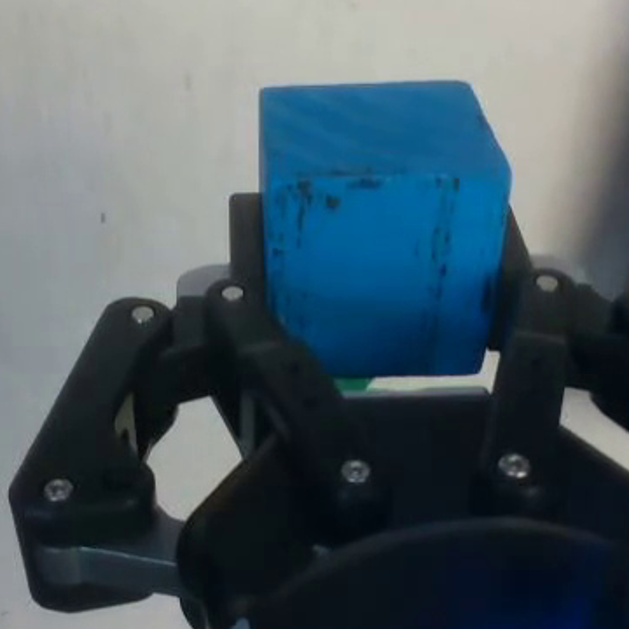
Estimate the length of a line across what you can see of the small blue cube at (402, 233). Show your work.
Real span ~ 4.1 cm
Endpoints: (265, 238), (506, 230)
Apparent span = sqrt((506 - 265)**2 + (238 - 230)**2) = 241 px
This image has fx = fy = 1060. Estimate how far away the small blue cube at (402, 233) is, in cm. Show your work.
Distance from the camera = focal length * real span / apparent span = 1060 * 4.1 / 241 = 18.0 cm
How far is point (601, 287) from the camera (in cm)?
51.7
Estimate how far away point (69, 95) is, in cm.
43.0
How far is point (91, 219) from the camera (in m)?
0.460
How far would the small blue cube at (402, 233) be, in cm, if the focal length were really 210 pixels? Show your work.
Distance from the camera = focal length * real span / apparent span = 210 * 4.1 / 241 = 3.6 cm
